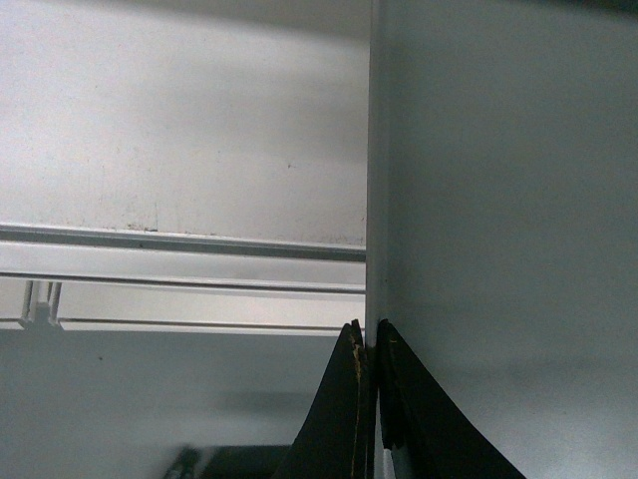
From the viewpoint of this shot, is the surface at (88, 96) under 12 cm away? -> no
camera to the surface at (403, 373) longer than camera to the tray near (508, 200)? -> no
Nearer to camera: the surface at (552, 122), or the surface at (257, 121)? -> The surface at (552, 122) is closer.
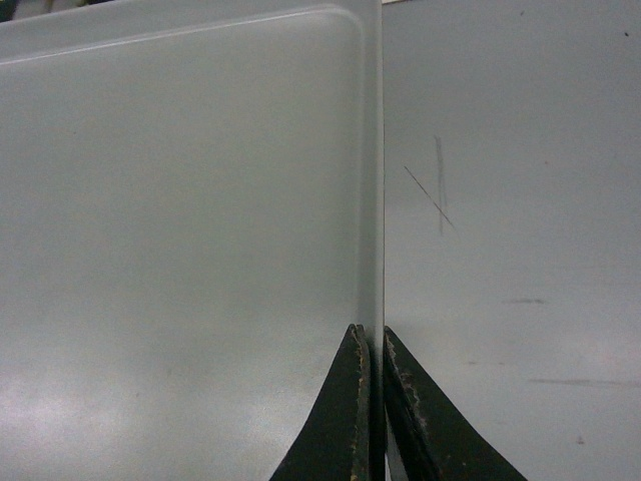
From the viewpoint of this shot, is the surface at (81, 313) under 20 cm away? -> yes
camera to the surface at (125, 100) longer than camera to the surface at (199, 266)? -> yes
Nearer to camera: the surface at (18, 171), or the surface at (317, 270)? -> The surface at (317, 270) is closer.
